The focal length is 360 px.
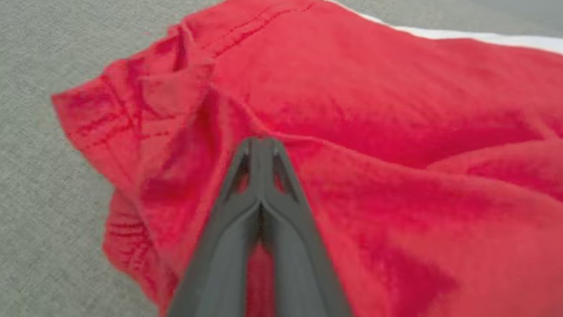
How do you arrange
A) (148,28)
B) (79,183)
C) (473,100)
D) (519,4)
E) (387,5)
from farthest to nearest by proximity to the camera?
(519,4), (387,5), (148,28), (79,183), (473,100)

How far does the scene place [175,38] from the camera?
0.126m

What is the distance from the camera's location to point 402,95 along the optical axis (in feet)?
0.374

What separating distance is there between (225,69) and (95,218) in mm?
74

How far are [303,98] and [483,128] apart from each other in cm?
5.5

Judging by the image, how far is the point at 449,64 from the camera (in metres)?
0.122

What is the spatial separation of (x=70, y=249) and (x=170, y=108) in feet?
0.210

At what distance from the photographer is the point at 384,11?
239mm

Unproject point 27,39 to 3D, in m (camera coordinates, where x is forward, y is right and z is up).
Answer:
(0.187, -0.145, 0.068)

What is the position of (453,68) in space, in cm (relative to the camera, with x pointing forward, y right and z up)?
(12.0, 5.8, 3.1)

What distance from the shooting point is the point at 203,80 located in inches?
4.45

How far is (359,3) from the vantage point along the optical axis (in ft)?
0.793

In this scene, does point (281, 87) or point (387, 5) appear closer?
point (281, 87)

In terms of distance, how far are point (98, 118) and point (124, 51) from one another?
8.7cm

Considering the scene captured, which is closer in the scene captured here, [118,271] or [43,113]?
[118,271]

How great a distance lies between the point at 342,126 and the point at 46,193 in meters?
0.117

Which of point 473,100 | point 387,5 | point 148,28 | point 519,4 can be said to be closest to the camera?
point 473,100

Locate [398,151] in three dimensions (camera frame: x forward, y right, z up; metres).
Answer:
(0.112, 0.036, 0.002)

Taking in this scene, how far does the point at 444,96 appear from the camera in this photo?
0.112 metres

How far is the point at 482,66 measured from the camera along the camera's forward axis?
0.119 metres

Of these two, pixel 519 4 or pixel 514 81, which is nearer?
pixel 514 81

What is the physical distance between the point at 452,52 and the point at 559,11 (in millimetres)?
503

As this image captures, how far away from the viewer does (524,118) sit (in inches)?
4.20
